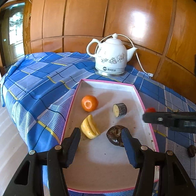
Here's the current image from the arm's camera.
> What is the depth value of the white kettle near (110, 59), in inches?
13.8
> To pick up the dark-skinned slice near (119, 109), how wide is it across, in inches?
1.5
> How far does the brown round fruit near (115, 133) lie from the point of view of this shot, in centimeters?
17.3
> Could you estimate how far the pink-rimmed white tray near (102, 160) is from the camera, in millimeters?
154
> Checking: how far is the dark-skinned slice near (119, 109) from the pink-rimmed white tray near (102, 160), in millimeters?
121
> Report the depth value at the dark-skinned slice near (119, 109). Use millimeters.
216
